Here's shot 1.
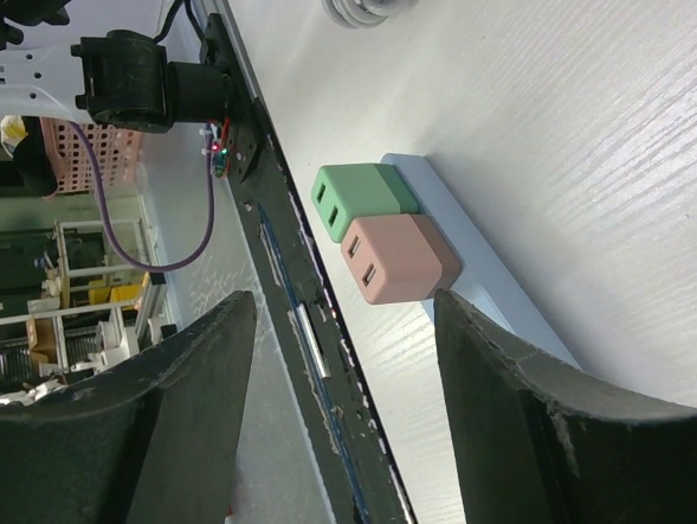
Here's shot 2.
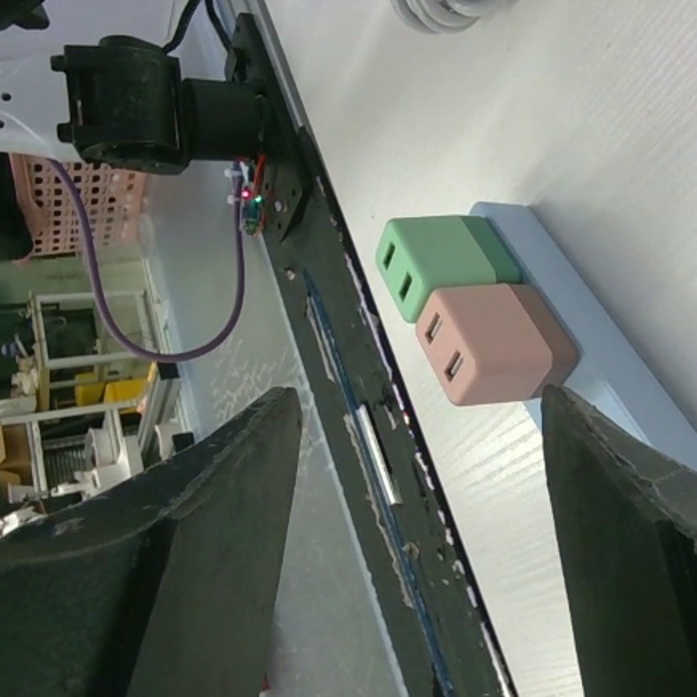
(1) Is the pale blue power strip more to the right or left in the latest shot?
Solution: right
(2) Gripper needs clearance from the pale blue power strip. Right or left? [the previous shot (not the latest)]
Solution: left
